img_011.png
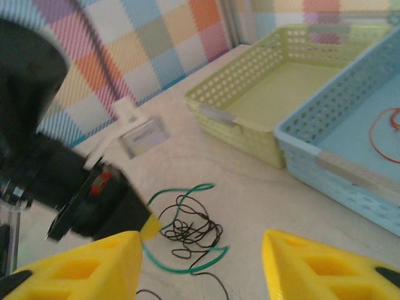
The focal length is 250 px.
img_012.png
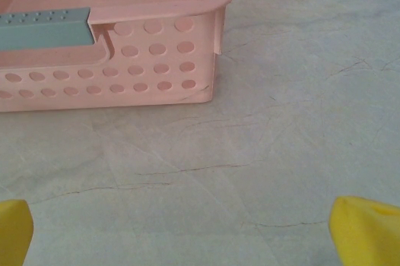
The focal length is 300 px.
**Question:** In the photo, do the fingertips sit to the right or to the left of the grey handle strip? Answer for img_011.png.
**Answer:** left

